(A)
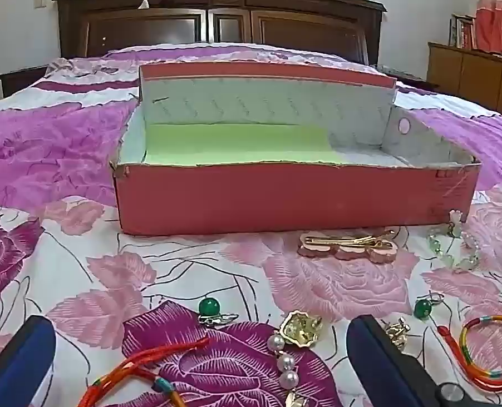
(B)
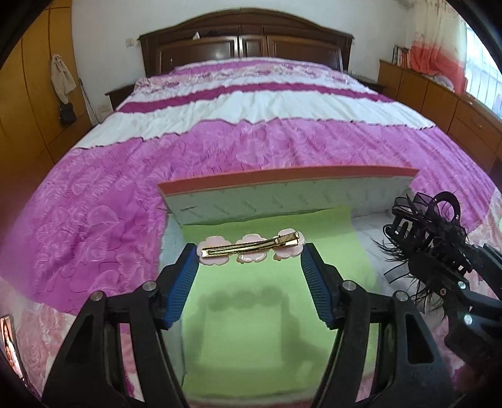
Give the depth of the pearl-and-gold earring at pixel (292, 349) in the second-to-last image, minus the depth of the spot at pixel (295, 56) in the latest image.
-120.2 cm.
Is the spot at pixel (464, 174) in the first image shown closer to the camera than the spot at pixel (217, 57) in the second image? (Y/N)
Y.
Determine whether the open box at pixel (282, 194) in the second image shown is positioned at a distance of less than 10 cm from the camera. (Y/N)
N.
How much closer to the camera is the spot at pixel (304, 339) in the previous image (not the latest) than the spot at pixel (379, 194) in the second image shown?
4.5 cm.
